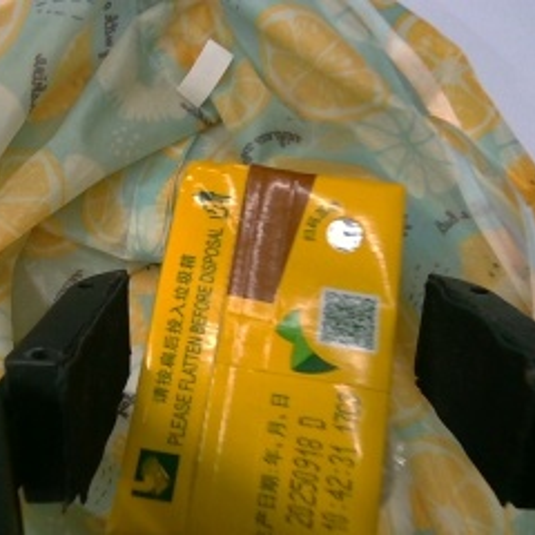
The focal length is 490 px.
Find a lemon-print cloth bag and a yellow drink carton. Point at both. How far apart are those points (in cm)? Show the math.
Lemon-print cloth bag: pixel (34, 201), depth ~ 14.6 cm
Yellow drink carton: pixel (268, 357), depth ~ 7.7 cm
Offset across the image ~ 7.3 cm
Depth offset = 14.6 - 7.7 = 6.9 cm
Straight-line distance = sqrt(offset across the image**2 + depth offset**2) = sqrt(7.3**2 + 6.9**2) = 10.0 cm
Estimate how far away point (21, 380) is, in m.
0.066
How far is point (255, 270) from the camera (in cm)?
8.1
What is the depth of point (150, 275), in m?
0.184
